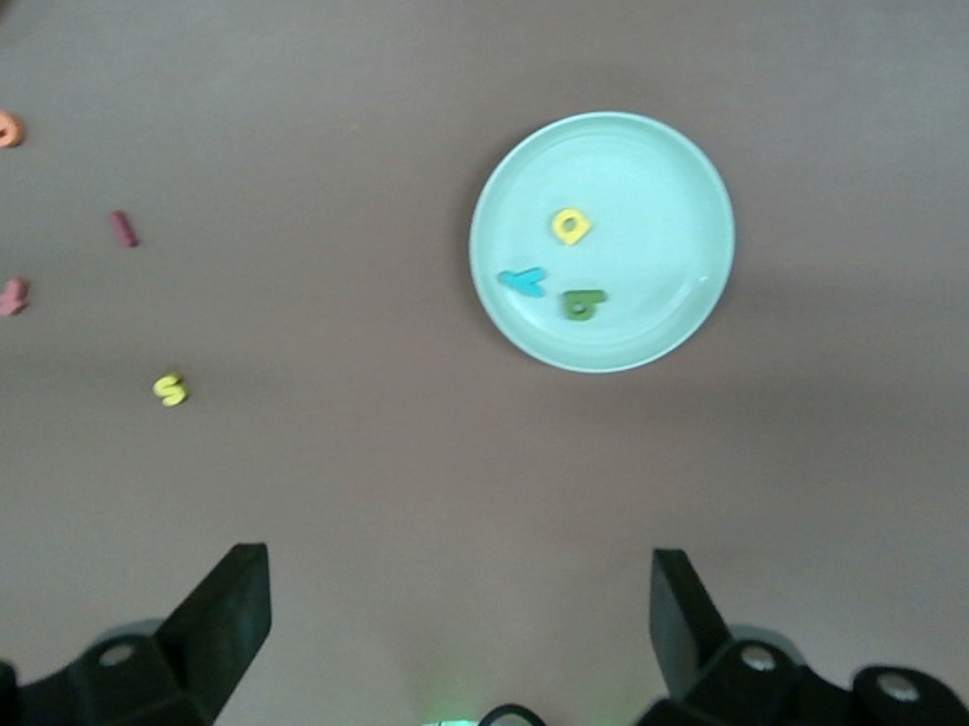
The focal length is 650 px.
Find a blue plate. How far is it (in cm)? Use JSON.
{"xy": [602, 230], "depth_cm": 50.6}
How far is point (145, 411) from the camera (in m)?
0.556
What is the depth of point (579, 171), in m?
0.492
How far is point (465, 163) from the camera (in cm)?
49.8
